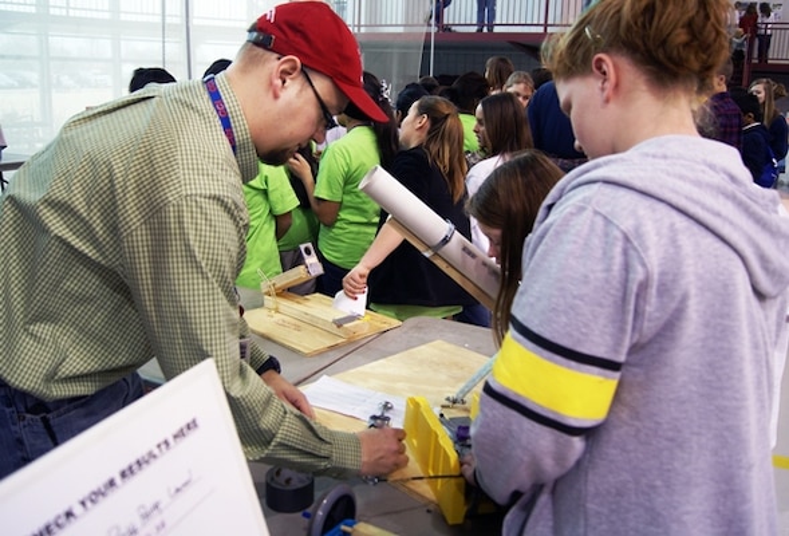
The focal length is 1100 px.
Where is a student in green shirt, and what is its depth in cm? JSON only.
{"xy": [344, 190], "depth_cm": 327.9}
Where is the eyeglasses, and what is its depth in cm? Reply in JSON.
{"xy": [322, 105], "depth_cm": 183.1}
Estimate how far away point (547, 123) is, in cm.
362.8
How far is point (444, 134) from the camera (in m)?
3.12
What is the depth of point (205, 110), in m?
1.72
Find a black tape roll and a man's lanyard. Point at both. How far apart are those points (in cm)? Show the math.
Black tape roll: pixel (288, 489), depth ≈ 177.2 cm
Man's lanyard: pixel (220, 109), depth ≈ 173.9 cm
Offset across the image ≈ 61.6 cm
Depth offset = 177.2 − 173.9 = 3.3 cm
Straight-line distance = √(offset across the image² + depth offset²) = √(61.6² + 3.3²) = 61.7 cm
